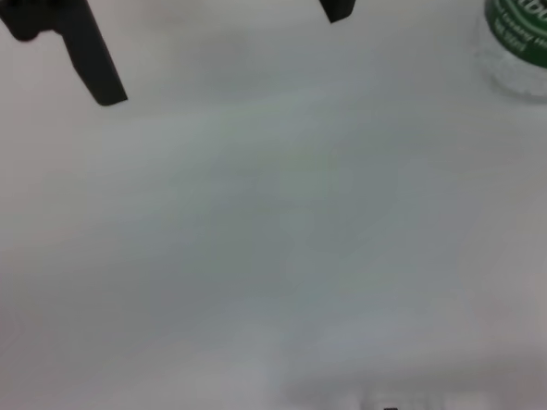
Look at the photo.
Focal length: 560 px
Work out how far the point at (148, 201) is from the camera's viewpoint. Maybe 25.3 cm.
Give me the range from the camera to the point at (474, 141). 24.6 cm from the camera.
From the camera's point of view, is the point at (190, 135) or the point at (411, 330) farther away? The point at (190, 135) lies farther out.
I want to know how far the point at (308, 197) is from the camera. Maybe 24.5 cm.
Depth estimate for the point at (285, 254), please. The camera is 23.8 cm from the point at (285, 254).
